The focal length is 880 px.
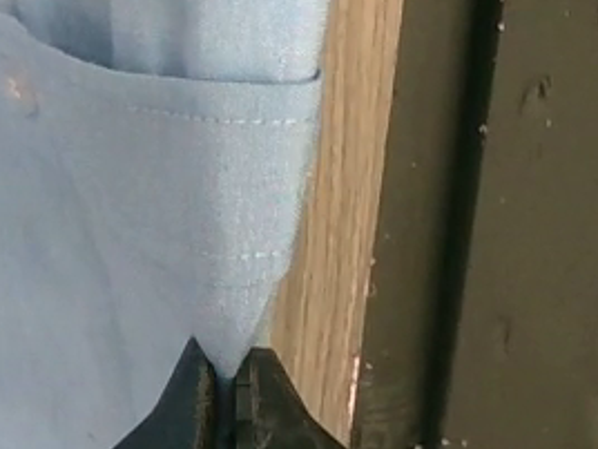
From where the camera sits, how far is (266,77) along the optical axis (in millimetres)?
134

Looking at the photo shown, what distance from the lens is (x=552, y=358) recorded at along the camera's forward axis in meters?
0.29

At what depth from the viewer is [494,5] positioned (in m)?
0.25

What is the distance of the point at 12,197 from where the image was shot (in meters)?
0.21

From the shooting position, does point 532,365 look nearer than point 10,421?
No

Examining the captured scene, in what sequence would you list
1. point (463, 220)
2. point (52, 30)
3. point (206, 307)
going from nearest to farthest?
point (206, 307)
point (52, 30)
point (463, 220)

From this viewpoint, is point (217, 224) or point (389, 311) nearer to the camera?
point (217, 224)

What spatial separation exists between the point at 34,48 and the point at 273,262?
8.4 centimetres

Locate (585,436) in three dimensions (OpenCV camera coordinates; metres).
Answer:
(0.098, 0.073, 0.302)

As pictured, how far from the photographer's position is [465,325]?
281 millimetres

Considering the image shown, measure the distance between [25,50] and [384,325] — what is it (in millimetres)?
142

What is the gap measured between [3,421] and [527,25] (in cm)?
18.3

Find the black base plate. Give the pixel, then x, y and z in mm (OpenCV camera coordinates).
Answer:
(585, 43), at (81, -51, 254)

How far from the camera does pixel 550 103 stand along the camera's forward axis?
0.26 meters

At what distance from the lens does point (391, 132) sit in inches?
10.05

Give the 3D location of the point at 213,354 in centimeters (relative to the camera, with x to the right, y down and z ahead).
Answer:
(-1.3, 2.0, 13.3)

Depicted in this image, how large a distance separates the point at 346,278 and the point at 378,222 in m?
0.02

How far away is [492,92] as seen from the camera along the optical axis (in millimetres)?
255
